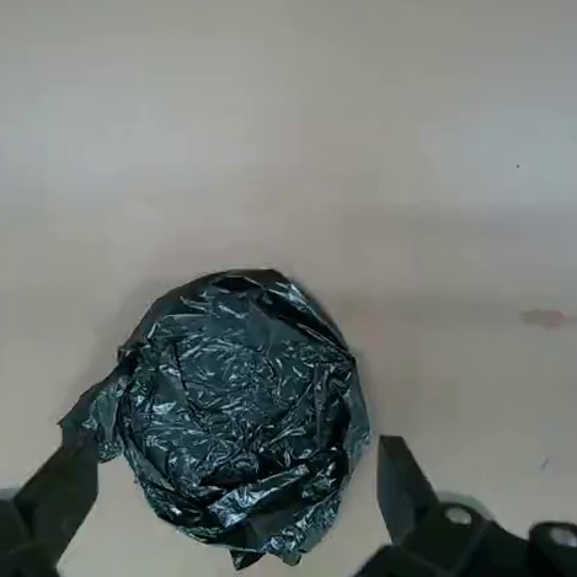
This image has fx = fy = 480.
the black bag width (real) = 31.9 cm
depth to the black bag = 61.9 cm
